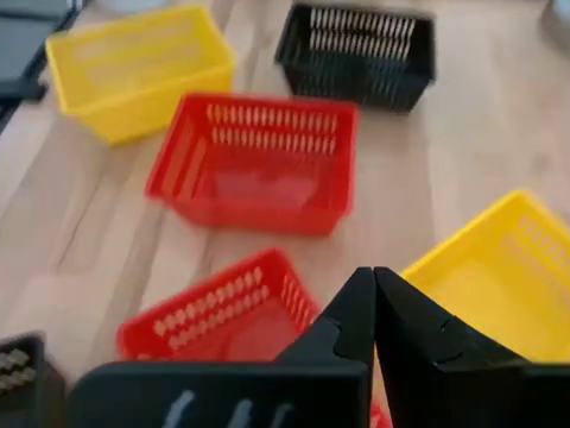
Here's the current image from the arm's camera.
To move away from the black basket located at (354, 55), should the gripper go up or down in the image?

Down.

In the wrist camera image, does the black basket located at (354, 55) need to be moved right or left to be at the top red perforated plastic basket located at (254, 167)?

Left.

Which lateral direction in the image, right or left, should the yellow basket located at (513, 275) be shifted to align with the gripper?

Left.

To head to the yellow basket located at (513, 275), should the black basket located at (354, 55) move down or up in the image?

Down.

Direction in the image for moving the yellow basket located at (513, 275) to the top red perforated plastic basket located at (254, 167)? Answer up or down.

Up.

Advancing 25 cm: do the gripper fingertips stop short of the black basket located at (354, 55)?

Yes.

